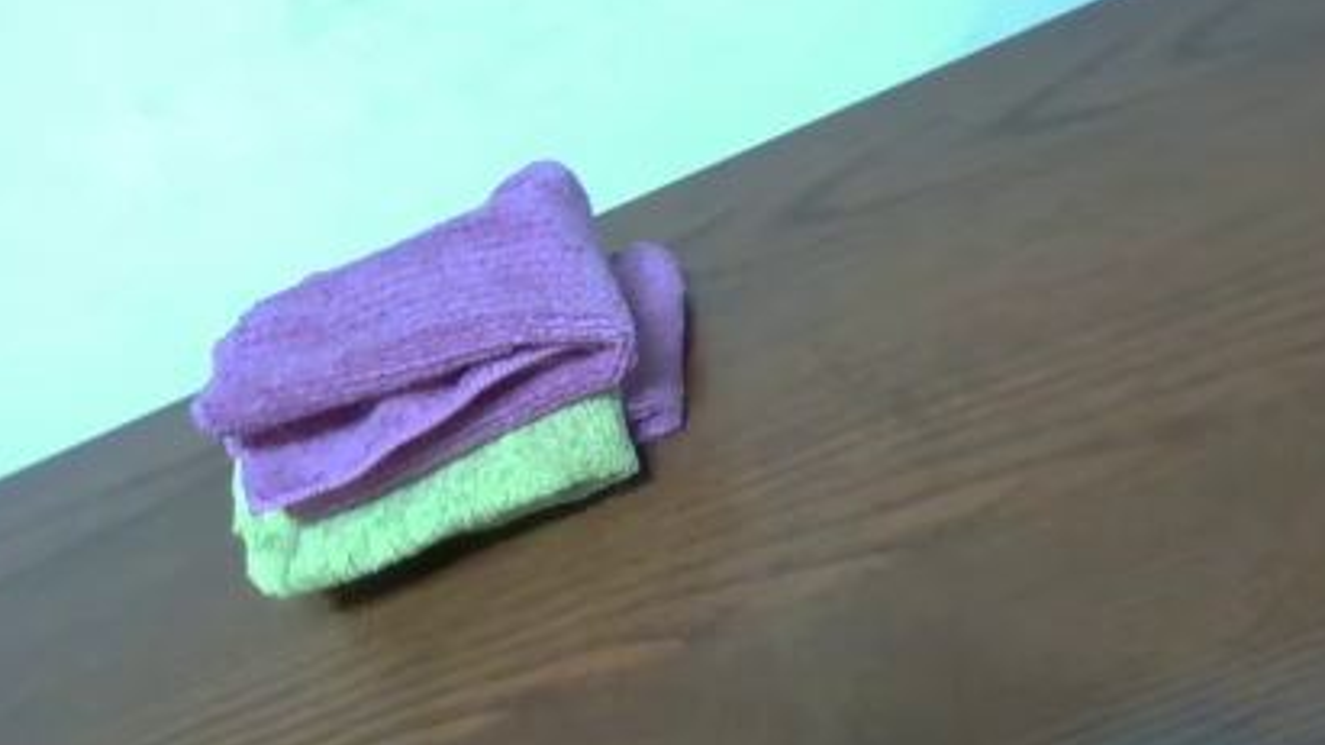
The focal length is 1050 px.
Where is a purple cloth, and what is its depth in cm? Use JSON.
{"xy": [440, 343], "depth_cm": 35.4}
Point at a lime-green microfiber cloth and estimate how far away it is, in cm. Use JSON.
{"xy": [559, 459], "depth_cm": 37.7}
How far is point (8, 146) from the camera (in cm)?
52.7
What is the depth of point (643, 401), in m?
0.406
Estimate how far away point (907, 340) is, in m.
0.407
